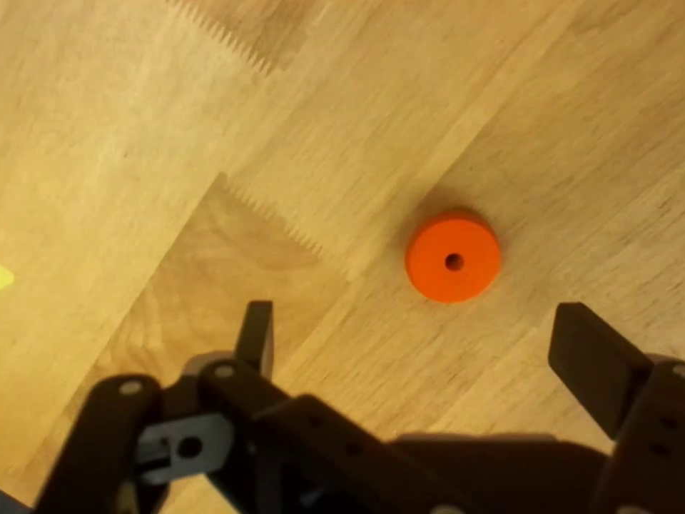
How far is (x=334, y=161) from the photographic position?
0.221 metres

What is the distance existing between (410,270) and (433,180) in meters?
0.039

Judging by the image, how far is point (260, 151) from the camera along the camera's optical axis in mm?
221

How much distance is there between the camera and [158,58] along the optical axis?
0.691 ft

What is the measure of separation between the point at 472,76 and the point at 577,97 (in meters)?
0.041

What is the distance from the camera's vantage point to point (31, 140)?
22.3cm

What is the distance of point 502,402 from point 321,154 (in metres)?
0.145

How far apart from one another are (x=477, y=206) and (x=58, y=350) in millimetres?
212

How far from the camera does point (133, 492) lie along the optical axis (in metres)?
0.082

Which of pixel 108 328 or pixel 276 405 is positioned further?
pixel 108 328

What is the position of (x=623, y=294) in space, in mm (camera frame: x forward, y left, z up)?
(234, -121, -16)

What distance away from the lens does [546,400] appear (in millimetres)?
252

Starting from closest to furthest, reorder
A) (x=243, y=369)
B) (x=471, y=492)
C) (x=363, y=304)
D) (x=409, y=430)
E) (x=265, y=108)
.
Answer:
(x=471, y=492), (x=243, y=369), (x=265, y=108), (x=363, y=304), (x=409, y=430)

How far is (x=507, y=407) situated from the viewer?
0.833 feet

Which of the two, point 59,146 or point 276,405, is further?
point 59,146

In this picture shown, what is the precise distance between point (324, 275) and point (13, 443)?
0.649 feet

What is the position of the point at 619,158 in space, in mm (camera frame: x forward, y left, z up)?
(216, -110, 39)

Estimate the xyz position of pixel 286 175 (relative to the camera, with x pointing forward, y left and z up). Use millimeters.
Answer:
(223, 24, 35)

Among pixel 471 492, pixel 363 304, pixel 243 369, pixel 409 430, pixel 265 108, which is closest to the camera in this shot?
pixel 471 492

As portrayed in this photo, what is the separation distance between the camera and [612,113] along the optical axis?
0.211 m

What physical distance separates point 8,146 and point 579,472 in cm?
24.6

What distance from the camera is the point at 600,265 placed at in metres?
0.230

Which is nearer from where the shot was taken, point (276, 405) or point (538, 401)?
point (276, 405)
